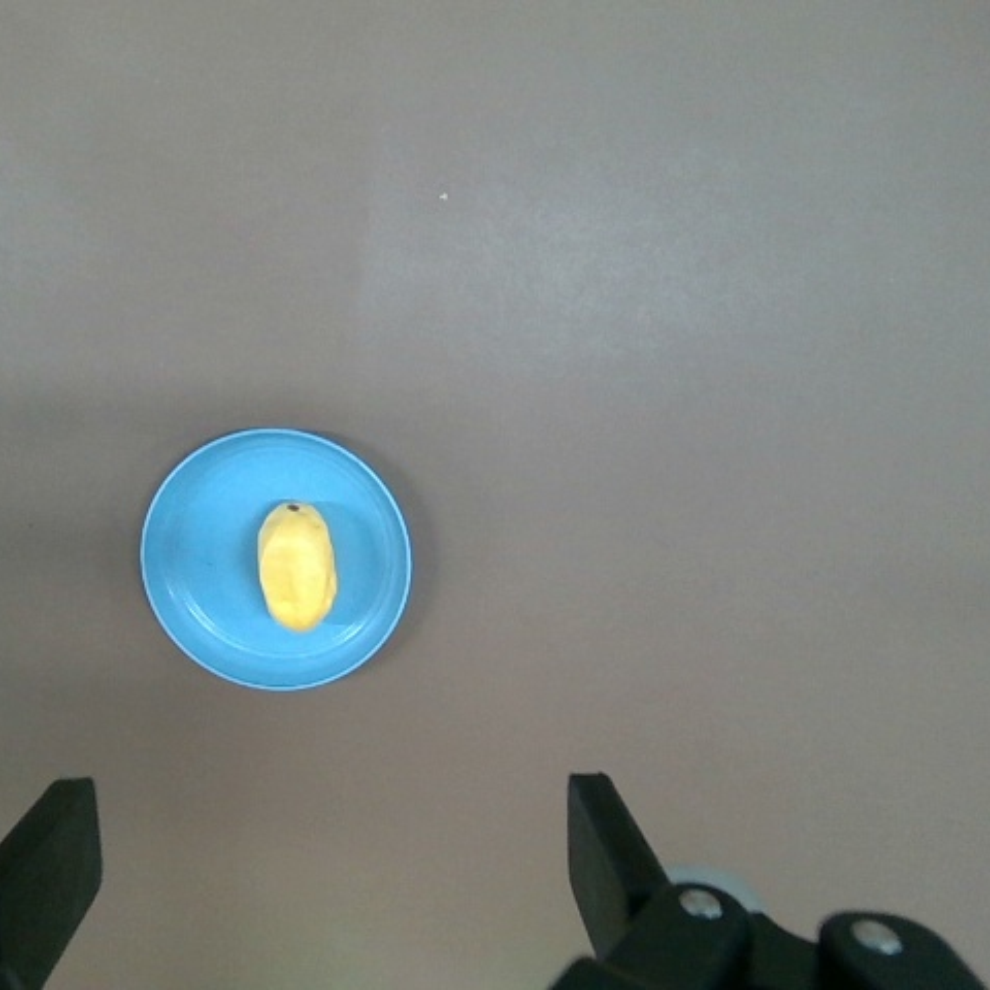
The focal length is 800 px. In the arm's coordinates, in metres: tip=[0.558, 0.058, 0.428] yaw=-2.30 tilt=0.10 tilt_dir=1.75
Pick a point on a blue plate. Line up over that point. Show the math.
Blue plate: at (209, 510)
Where the gripper would land: (401, 465)
Error right in the image ≈ -0.141 m
Error up in the image ≈ -0.031 m
Image right, in the arm's axes = (cos(yaw), sin(yaw)) = (cos(-2.30), sin(-2.30)) = (-0.666, -0.746)
Image up, in the arm's axes = (-sin(yaw), cos(yaw)) = (0.746, -0.666)
Move = error right · image right + error up · image up = -0.141 · (-0.666, -0.746) + (-0.031) · (0.746, -0.666) = (0.071, 0.126) m
New position = tip + move = (0.558, 0.058) + (0.071, 0.126) = (0.629, 0.184) m
Distance to move = √(0.071² + 0.126²) = 0.145 m
Lined up already (within 0.02 m)? 0.145 ≥ 0.02, so no
